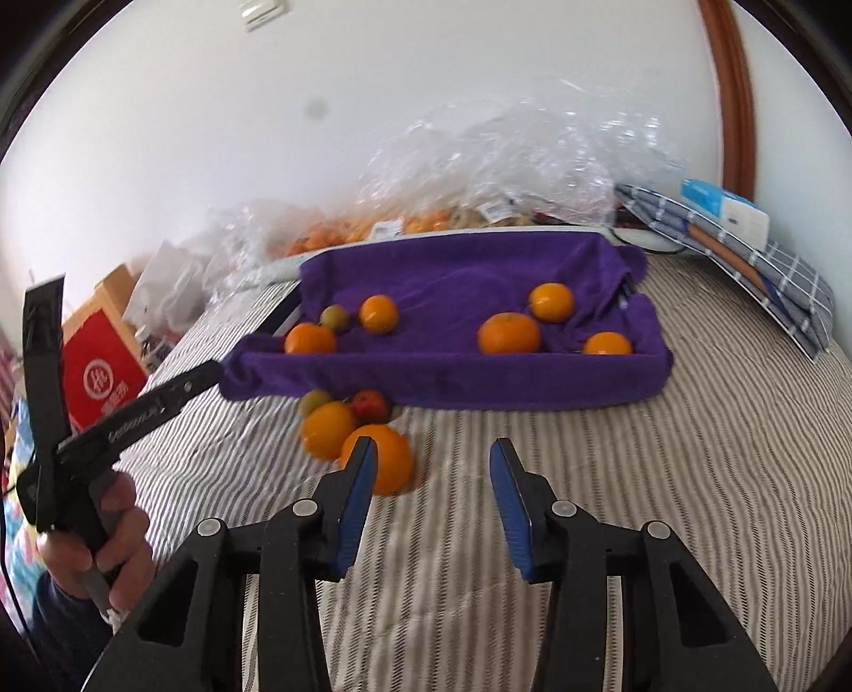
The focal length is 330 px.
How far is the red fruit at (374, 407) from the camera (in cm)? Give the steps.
Real size ≈ 2.7 cm
Endpoints: (350, 407), (391, 407)
Size in pixels = 391 − 350 = 41 px
Distance from the camera = focal length × real size ÷ size in pixels = 330 × 2.7 ÷ 41 = 21.7 cm
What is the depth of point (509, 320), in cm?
21.6
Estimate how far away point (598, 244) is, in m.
0.292
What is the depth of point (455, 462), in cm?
18.2
